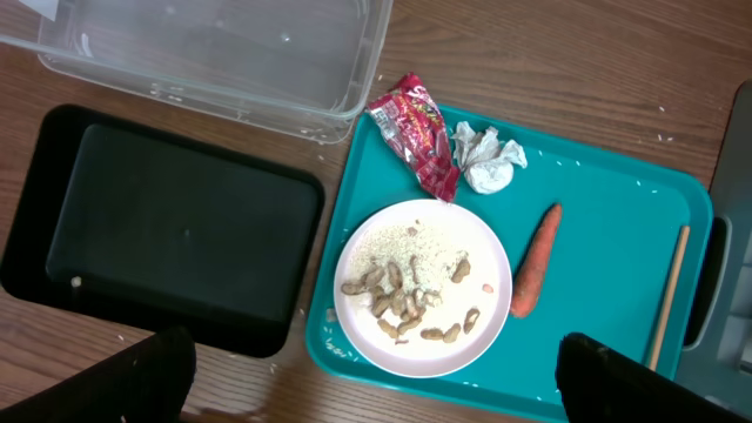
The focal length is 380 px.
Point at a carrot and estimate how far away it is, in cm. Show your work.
Location: (529, 283)
Endpoints: (518, 317), (549, 209)
Span in pixels = √((549 - 518)² + (317 - 209)²) = 112 px
Real span ≈ 12.2 cm
Depth = focal length × real span / span in pixels = 380 × 12.2 / 112 = 41.4 cm
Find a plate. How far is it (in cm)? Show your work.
Location: (444, 358)
Endpoints: (423, 200), (423, 377)
Span in pixels = 377 - 200 = 177 px
Real span ≈ 18.5 cm
Depth = focal length × real span / span in pixels = 380 × 18.5 / 177 = 39.7 cm
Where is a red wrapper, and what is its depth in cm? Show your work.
Location: (405, 115)
Endpoints: (390, 90), (455, 194)
Span in pixels = √((455 - 390)² + (194 - 90)²) = 123 px
Real span ≈ 12.2 cm
Depth = focal length × real span / span in pixels = 380 × 12.2 / 123 = 37.7 cm
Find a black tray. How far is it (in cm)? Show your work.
Location: (162, 219)
Endpoints: (136, 325), (189, 140)
Span in pixels = √((189 - 136)² + (325 - 140)²) = 192 px
Real span ≈ 19.8 cm
Depth = focal length × real span / span in pixels = 380 × 19.8 / 192 = 39.2 cm
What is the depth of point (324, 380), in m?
0.411
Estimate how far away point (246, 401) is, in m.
0.406
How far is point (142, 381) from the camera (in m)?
0.075
